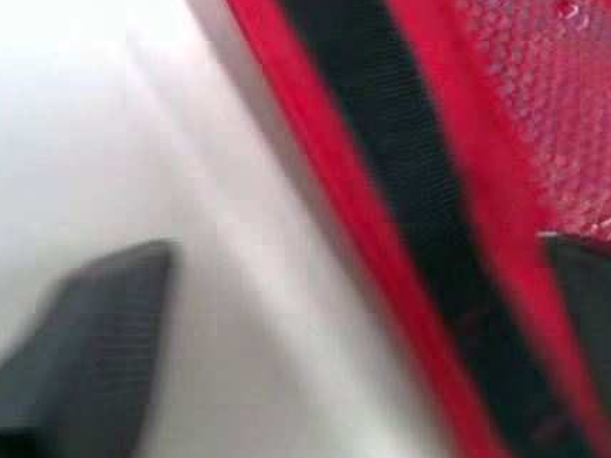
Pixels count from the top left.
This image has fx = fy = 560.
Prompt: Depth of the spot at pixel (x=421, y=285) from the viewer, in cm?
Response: Depth: 10.6 cm.

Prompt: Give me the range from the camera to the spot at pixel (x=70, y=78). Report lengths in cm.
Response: Its depth is about 10.1 cm.

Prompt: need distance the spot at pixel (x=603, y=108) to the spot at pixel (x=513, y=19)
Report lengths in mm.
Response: My estimate is 31 mm.

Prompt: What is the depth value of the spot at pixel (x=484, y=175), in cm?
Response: The camera is 11.3 cm from the spot at pixel (x=484, y=175).

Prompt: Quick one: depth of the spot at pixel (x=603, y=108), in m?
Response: Depth: 0.135 m.

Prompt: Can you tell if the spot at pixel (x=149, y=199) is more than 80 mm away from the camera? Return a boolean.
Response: True

